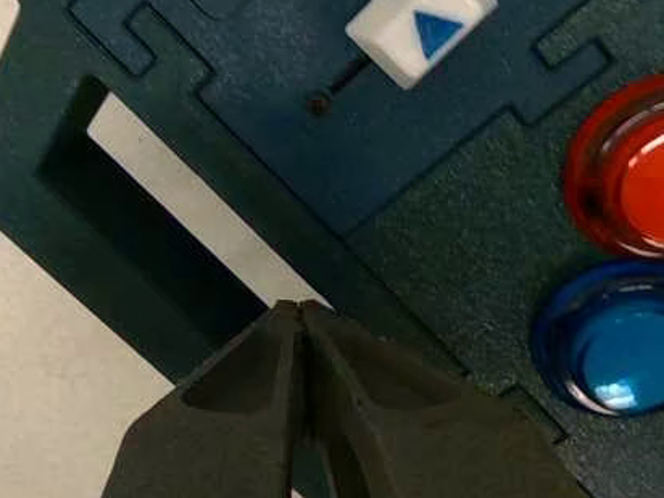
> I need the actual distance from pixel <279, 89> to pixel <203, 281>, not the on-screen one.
Approx. 50 mm
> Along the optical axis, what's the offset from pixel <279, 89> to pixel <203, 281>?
Approx. 32 mm
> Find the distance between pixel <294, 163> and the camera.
Approx. 121 mm
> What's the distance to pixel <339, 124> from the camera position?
Approx. 118 mm
